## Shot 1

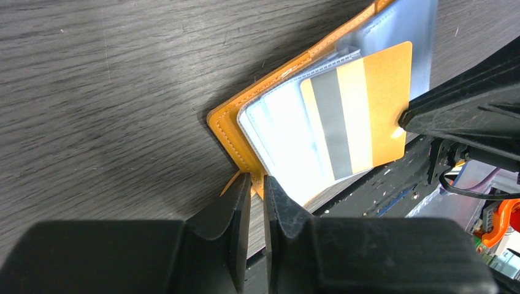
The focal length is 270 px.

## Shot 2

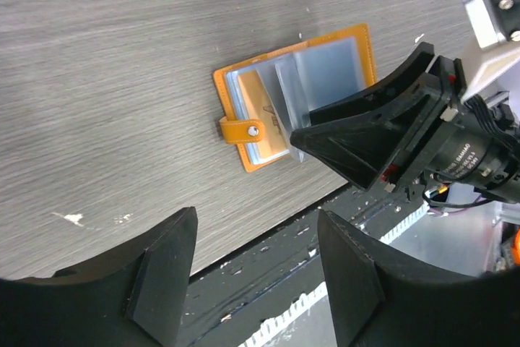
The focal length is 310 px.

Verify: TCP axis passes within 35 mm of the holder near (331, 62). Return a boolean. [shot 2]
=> false
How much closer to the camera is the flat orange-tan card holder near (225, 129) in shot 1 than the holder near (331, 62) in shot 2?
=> 164 mm
